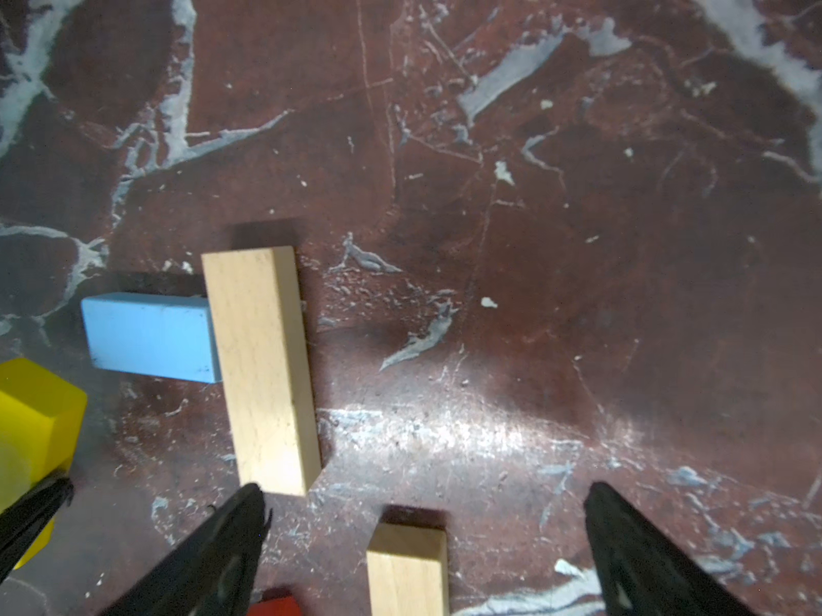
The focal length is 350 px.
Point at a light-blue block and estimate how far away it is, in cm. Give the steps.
Pixel: (148, 334)
Opposite edges: (149, 374), (154, 295)
Size in the image = √((154 − 149)² + (374 − 295)²) = 79 px
True size ≈ 3.0 cm
Distance from the camera = focal length × true size / size in the image = 350 × 3.0 / 79 = 13.3 cm
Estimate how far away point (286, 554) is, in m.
0.162
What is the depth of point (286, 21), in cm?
11.8
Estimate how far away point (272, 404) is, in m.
0.130
